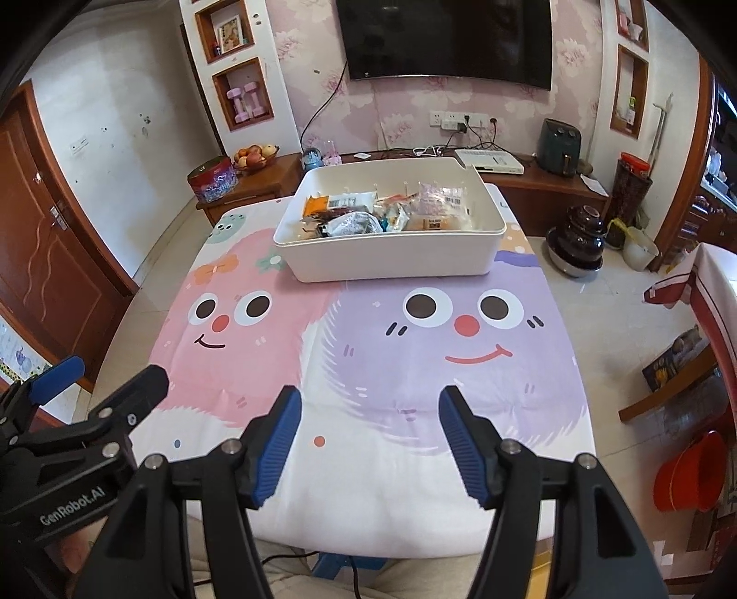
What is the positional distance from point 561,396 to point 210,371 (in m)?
0.462

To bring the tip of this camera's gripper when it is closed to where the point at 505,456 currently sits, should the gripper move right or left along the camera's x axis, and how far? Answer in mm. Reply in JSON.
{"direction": "right", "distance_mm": 40}

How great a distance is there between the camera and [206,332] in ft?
1.303

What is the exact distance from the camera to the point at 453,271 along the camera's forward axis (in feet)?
1.240

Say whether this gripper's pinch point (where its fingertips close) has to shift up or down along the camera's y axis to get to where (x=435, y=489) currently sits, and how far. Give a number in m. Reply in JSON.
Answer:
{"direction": "down", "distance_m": 0.133}

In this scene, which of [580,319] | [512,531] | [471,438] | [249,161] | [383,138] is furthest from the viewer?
[383,138]

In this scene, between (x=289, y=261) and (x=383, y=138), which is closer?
(x=289, y=261)

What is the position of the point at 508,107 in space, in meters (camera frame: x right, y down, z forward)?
(0.768, -1.162, 1.097)

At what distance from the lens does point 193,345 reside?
0.385 m

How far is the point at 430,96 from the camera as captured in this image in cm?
113.1

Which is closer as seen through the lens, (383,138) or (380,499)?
(380,499)

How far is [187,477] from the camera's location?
0.063 meters

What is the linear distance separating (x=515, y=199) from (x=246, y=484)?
151.6 centimetres

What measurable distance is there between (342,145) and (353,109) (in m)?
0.240

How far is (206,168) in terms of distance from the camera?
1058mm

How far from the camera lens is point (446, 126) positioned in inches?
49.47

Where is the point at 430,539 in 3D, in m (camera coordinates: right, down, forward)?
(0.059, 0.214, 0.205)

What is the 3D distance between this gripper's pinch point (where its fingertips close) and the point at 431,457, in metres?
0.177

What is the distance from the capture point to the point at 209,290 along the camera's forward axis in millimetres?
456

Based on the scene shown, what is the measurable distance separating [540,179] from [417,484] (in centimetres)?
149.5

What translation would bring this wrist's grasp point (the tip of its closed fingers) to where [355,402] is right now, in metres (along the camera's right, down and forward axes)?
(-0.017, 0.058, 0.175)

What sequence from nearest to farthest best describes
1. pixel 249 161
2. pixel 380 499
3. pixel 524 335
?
1. pixel 380 499
2. pixel 524 335
3. pixel 249 161

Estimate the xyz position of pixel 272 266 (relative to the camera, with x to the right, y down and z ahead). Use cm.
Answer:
(-16.9, -8.9, 46.5)

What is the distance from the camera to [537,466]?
0.064 meters

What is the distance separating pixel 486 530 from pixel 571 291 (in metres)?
1.340

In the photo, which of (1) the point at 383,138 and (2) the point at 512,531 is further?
(1) the point at 383,138

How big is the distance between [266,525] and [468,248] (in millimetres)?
405
